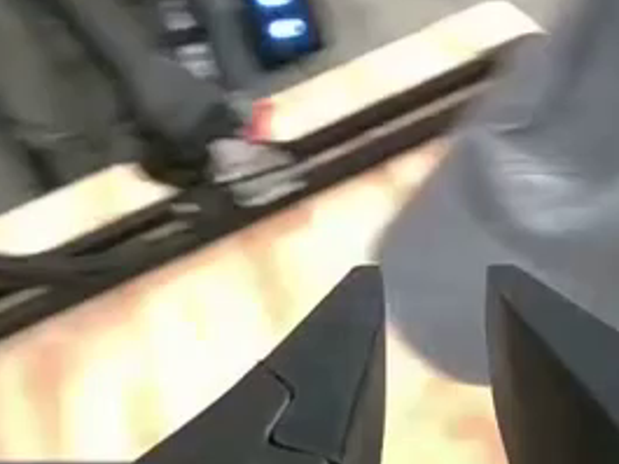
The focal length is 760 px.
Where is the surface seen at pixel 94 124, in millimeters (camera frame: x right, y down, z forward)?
(-631, -325, 2298)

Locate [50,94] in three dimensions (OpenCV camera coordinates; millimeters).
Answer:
(-819, -445, 2471)

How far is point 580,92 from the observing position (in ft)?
1.158

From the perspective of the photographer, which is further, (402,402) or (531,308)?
(402,402)

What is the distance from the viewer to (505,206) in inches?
13.34

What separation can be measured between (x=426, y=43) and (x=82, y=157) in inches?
60.40

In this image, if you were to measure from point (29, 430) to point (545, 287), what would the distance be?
653 millimetres

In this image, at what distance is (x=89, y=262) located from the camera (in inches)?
29.27

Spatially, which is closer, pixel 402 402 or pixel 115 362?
pixel 402 402

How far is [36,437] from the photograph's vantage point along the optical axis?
0.663 metres

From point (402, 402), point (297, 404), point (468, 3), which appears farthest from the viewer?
point (468, 3)

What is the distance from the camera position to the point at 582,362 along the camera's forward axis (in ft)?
0.240

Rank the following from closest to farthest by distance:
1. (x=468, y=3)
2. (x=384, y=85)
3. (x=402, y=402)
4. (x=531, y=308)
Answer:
(x=531, y=308), (x=402, y=402), (x=384, y=85), (x=468, y=3)

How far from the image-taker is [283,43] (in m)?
2.437

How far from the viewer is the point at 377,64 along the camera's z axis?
2.865ft

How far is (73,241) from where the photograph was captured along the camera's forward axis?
0.790 m

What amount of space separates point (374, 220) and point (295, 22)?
1818mm

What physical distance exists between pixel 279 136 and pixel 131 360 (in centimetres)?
28.8

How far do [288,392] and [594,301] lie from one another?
28.5cm

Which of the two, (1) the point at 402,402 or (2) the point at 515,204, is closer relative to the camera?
(2) the point at 515,204

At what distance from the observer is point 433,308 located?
381 millimetres

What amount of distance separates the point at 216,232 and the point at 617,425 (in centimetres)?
70.2

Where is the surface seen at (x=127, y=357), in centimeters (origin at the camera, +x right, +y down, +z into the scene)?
(-15.7, 10.9, 69.1)
